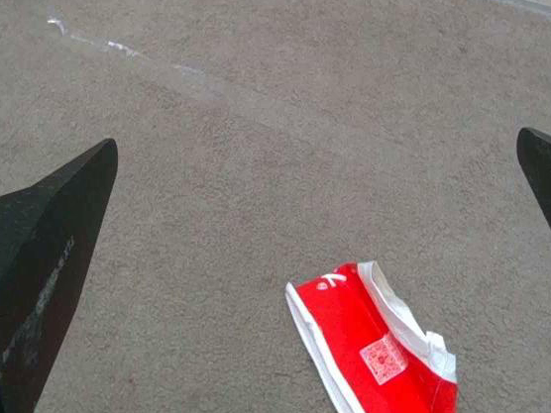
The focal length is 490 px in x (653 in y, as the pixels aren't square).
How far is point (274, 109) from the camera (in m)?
0.632
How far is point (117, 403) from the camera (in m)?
0.379
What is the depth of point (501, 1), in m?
0.912
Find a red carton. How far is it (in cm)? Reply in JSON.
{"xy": [381, 368], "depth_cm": 40.5}
